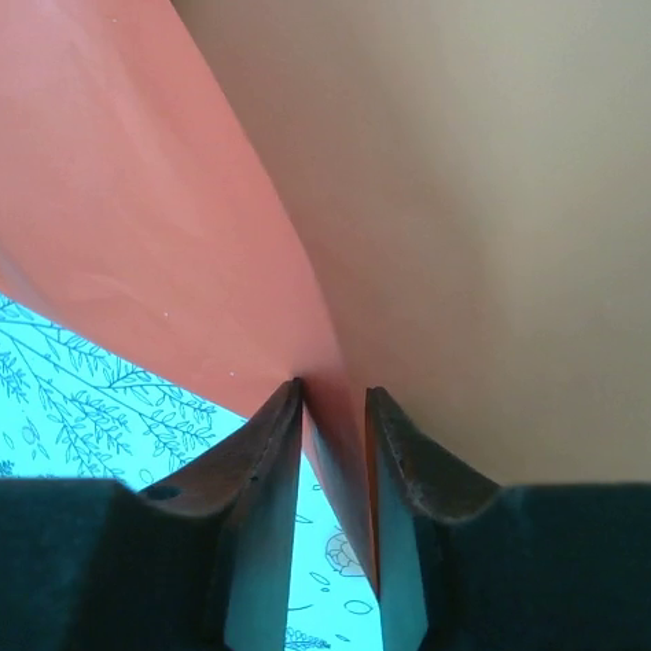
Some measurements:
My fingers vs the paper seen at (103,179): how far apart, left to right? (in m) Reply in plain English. It comes to 0.073 meters left.
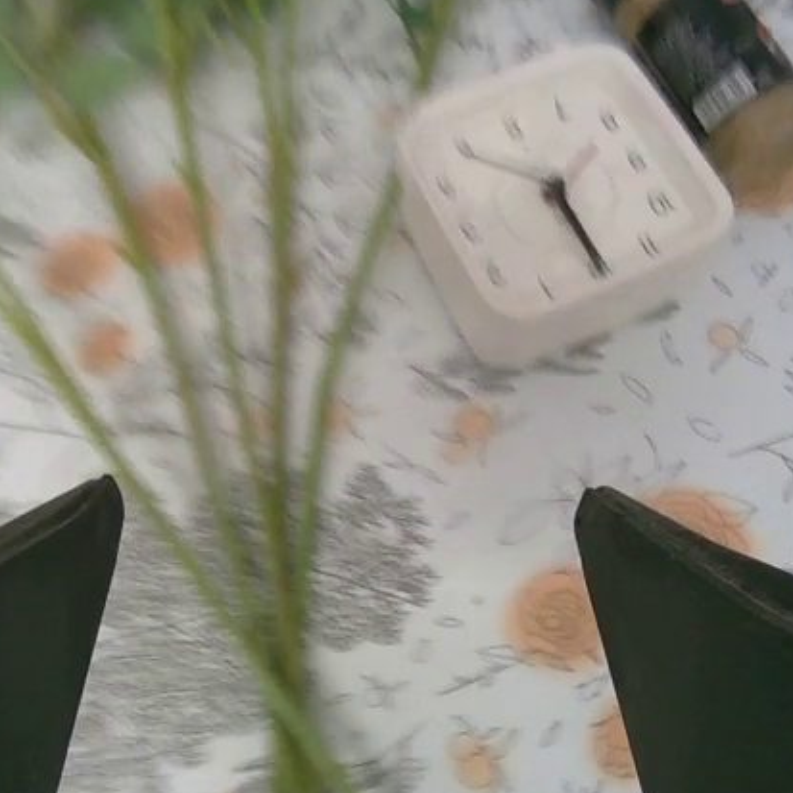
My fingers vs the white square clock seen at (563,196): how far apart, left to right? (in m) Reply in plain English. It comes to 0.068 meters right.
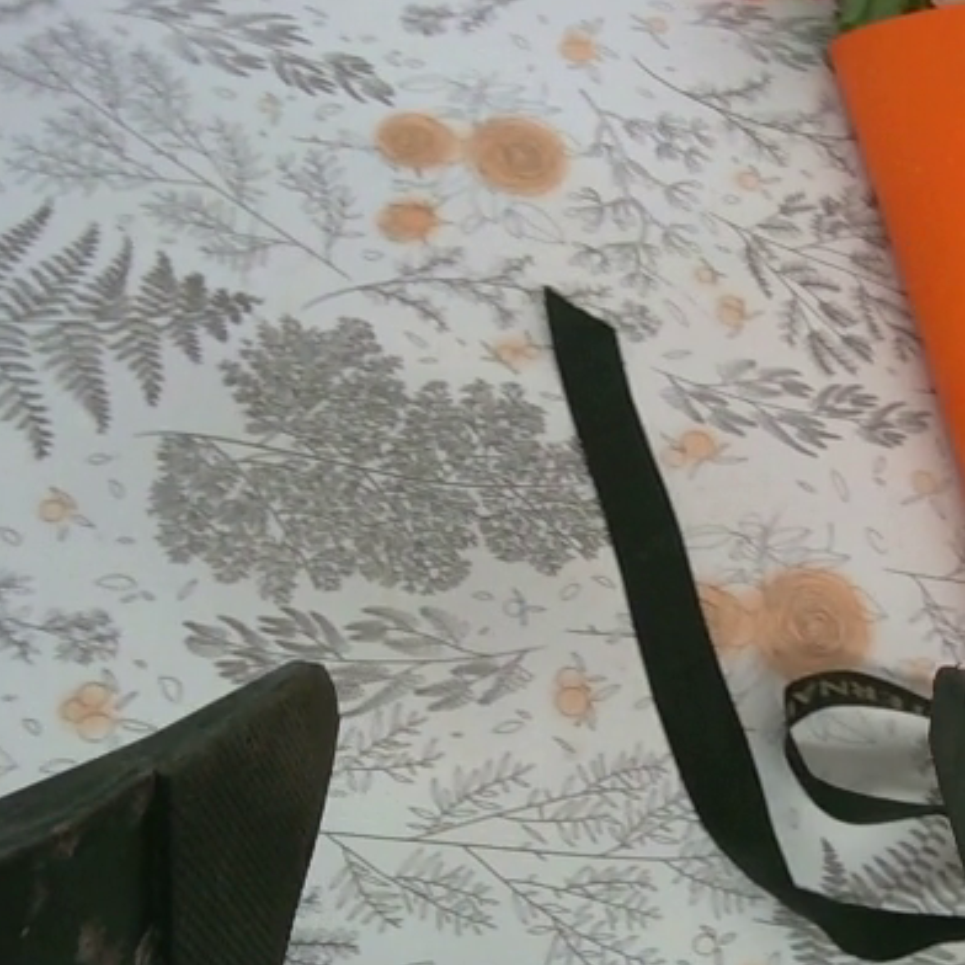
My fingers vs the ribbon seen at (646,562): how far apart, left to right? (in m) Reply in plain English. It comes to 0.006 meters right.
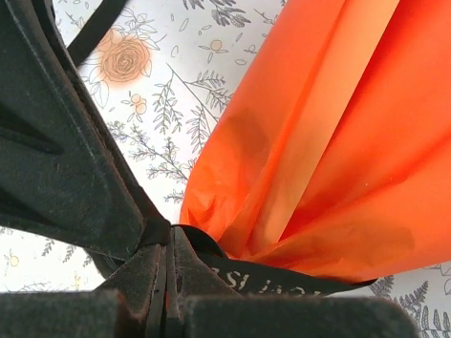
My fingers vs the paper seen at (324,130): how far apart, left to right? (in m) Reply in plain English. It comes to 0.084 meters right.
